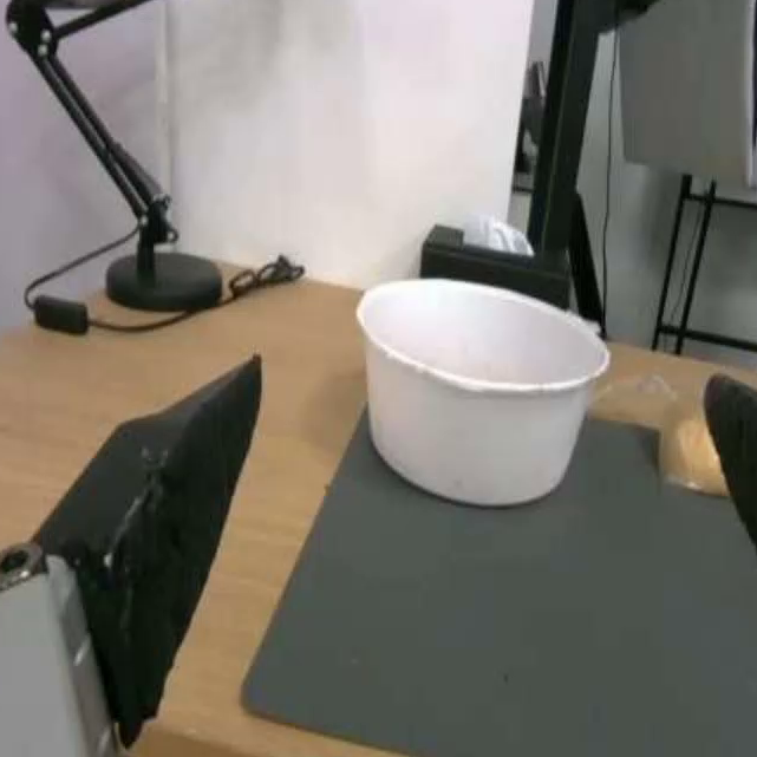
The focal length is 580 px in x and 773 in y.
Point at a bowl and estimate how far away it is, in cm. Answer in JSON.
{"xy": [480, 393], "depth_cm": 42.2}
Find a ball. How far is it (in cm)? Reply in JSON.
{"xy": [693, 452], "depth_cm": 53.5}
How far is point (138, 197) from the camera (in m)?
0.740
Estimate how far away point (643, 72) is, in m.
1.845
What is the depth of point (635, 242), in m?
2.890
